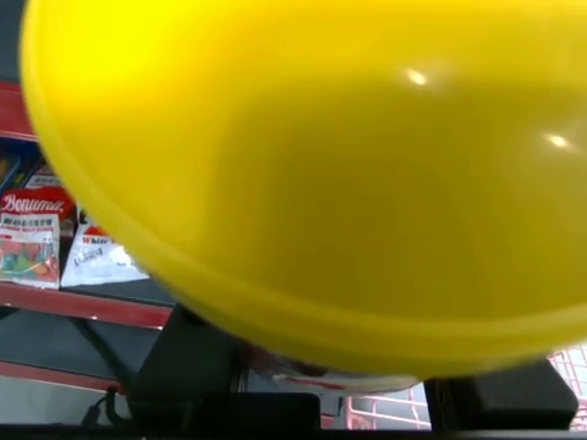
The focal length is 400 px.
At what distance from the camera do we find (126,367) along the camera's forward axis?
0.960m

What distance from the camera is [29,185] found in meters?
0.714

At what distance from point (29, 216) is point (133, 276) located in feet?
0.657

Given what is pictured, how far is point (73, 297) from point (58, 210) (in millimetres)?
146

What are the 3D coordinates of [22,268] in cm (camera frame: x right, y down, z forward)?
(-43.5, 7.8, 63.7)

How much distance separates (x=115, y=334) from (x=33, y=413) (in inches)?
9.87

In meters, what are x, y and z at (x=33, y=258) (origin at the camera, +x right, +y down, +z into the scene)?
(-0.420, 0.062, 0.641)

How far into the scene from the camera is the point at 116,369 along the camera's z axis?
3.133 feet

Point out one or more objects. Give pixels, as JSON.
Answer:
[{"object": "can", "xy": [369, 159]}]

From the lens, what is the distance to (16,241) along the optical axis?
2.119ft

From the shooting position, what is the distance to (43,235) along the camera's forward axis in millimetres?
646

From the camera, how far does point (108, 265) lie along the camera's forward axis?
2.102ft

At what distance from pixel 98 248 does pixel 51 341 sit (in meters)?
0.503

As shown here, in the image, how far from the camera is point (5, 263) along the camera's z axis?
2.099ft

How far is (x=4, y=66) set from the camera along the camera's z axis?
287 millimetres
